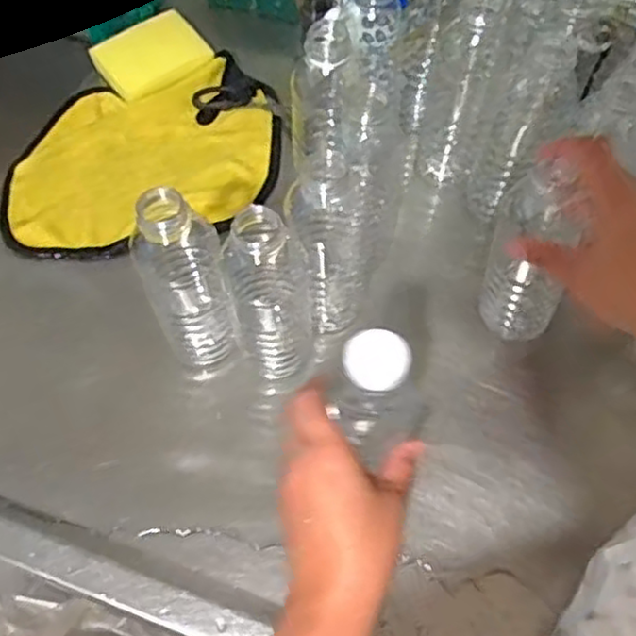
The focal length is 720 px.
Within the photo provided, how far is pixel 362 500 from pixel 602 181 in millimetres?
230

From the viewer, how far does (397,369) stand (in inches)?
14.67

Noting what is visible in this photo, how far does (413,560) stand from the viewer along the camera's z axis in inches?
19.13

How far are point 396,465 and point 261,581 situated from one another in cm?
12.8

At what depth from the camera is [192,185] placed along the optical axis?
63.5cm

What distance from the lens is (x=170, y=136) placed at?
26.31 inches

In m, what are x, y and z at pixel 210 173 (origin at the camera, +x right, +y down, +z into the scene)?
(-0.096, -0.130, 0.645)

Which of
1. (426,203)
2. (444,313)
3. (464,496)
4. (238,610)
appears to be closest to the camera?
(238,610)

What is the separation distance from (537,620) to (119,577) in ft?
0.91

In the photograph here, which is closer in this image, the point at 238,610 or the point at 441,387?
the point at 238,610

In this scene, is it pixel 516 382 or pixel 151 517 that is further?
pixel 516 382

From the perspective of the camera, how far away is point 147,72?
2.267ft

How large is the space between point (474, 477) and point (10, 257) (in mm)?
414

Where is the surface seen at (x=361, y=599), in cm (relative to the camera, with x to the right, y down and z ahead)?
(2.3, 14.8, 37.5)

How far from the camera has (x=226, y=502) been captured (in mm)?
510

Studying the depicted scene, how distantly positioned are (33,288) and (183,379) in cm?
15.4

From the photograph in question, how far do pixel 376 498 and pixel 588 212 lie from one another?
20.5cm

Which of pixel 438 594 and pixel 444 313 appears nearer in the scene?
pixel 438 594

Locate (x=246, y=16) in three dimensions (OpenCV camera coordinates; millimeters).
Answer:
(-77, -326, 780)

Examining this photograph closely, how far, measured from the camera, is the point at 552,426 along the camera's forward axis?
55.0cm

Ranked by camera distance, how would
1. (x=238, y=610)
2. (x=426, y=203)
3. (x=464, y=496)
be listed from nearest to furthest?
1. (x=238, y=610)
2. (x=464, y=496)
3. (x=426, y=203)

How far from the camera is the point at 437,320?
56.8cm

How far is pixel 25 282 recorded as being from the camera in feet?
1.95
